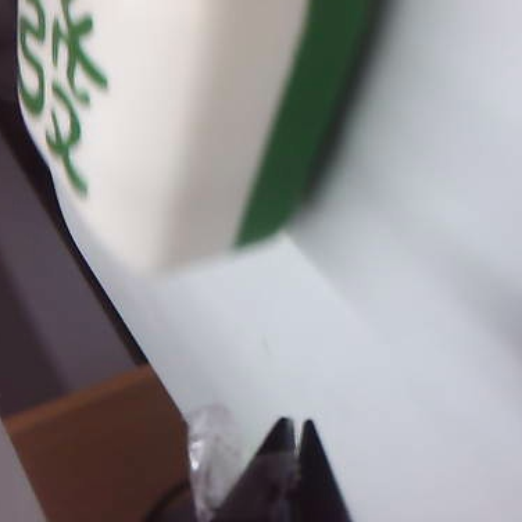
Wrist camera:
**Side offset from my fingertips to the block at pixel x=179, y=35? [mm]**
25 mm left

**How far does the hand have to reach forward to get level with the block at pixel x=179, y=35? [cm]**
around 5.4 cm

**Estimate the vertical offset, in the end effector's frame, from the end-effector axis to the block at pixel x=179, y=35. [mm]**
44 mm up

